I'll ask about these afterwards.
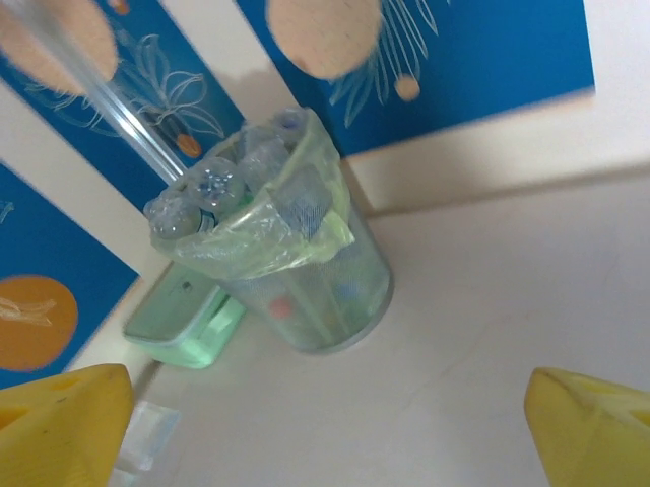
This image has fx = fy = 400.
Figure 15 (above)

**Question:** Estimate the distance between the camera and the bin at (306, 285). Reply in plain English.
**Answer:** The distance between the lens and the bin at (306, 285) is 0.502 m.

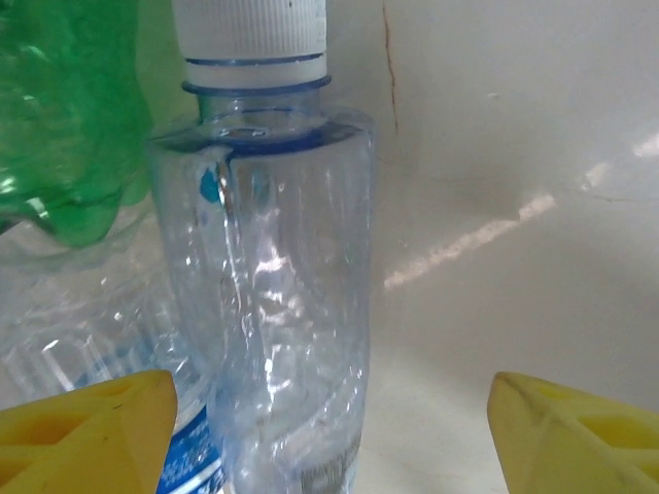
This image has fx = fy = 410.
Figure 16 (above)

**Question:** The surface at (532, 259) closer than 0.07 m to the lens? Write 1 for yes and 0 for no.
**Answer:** 0

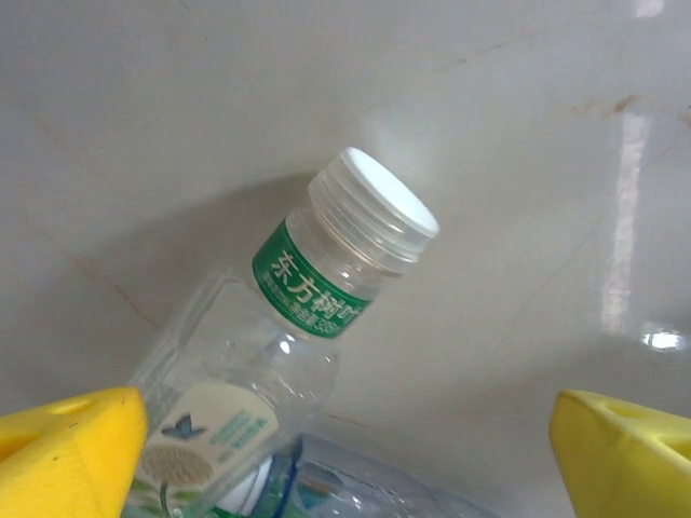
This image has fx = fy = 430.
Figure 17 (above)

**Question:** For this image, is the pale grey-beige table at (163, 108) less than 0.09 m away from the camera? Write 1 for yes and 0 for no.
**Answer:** 0

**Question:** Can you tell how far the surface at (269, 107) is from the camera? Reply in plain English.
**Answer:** The surface at (269, 107) is at a depth of 0.140 m.

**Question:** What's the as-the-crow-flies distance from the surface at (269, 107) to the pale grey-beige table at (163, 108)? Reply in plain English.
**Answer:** The Euclidean distance from the surface at (269, 107) to the pale grey-beige table at (163, 108) measures 0.037 m.

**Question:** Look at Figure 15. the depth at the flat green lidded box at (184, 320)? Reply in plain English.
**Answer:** The distance from the camera to the flat green lidded box at (184, 320) is 0.713 m.

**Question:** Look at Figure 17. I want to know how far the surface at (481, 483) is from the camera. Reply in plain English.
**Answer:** The surface at (481, 483) has a depth from the camera of 0.222 m.

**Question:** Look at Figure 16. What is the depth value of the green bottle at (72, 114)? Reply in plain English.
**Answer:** Relative to the camera, the green bottle at (72, 114) sits at a depth of 0.090 m.

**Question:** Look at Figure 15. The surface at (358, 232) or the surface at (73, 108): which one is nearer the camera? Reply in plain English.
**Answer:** Of the surface at (358, 232) and the surface at (73, 108), nearest the camera position is the surface at (358, 232).

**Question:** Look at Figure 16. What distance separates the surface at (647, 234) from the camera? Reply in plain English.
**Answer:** The surface at (647, 234) appears at a camera distance of 0.116 m.

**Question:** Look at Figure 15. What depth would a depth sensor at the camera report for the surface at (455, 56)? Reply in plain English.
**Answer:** Along the camera's viewing axis, the surface at (455, 56) is 0.536 m out.

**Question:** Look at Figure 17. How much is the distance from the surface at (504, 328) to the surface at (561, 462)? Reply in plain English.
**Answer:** The actual distance between the surface at (504, 328) and the surface at (561, 462) is close to 0.085 m.

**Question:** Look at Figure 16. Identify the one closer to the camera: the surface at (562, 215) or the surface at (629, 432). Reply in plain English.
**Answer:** Depth-wise, of the surface at (562, 215) and the surface at (629, 432), the nearer is the surface at (629, 432).

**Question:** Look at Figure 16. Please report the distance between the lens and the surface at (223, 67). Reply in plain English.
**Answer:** The surface at (223, 67) sits 0.075 m from the camera.

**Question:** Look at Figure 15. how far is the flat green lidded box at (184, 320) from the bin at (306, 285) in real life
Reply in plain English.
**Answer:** Between the bin at (306, 285) and the flat green lidded box at (184, 320), the distance is 0.321 m.

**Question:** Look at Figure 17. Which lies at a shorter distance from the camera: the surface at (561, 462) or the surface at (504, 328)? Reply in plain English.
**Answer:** The surface at (561, 462) and the surface at (504, 328) differ in depth, and the closer of them is the surface at (561, 462).

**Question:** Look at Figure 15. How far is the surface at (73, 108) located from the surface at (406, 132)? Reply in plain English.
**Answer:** In the real scene, the surface at (73, 108) and the surface at (406, 132) are separated by 0.644 m, point to point.

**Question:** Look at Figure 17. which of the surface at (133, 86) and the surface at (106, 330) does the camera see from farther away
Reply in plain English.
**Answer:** Given the surface at (133, 86) and the surface at (106, 330), the farther one from the lens is the surface at (106, 330).

